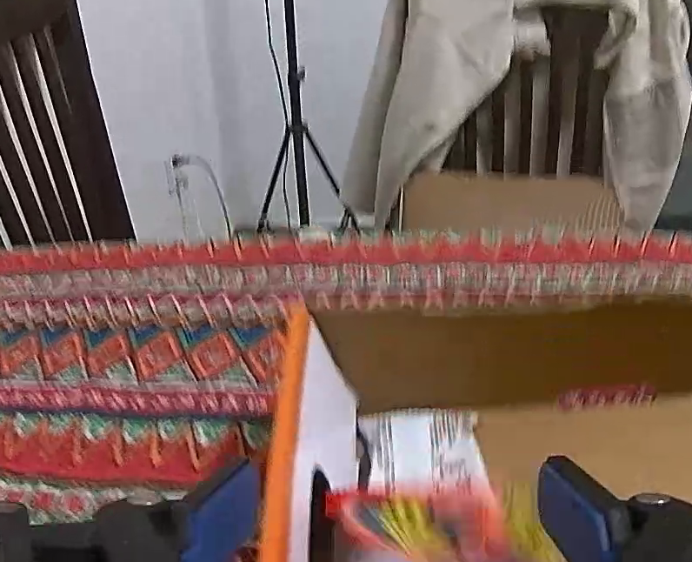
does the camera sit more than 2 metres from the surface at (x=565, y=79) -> no
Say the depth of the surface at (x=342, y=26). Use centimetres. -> The camera sees the surface at (x=342, y=26) at a depth of 157.1 centimetres.
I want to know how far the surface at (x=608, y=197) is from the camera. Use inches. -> From the lens, the surface at (x=608, y=197) is about 41.8 inches away.
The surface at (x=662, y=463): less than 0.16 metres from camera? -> no
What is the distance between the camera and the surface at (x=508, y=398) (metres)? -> The camera is separated from the surface at (x=508, y=398) by 0.333 metres.
